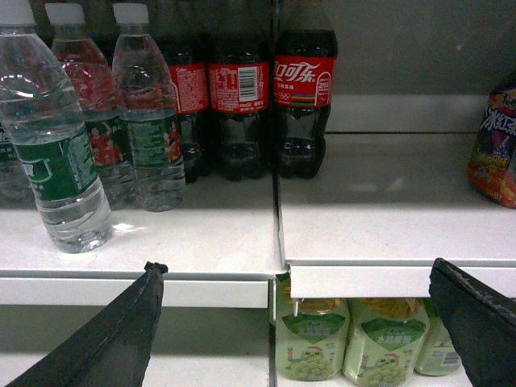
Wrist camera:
If the gripper must move toward the bottle seen at <40, 109>, should it shift right or left in this view?
Answer:
Left.
Is the left half of the image free of the bottle seen at <40, 109>?
Answer:
No.
